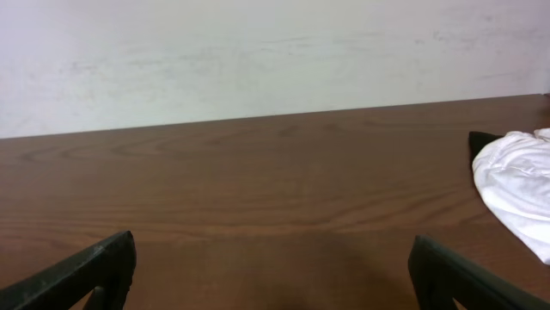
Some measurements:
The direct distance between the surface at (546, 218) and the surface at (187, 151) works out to 19.6 in.
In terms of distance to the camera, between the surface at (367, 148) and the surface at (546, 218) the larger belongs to the surface at (367, 148).
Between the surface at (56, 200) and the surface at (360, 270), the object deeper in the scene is the surface at (56, 200).
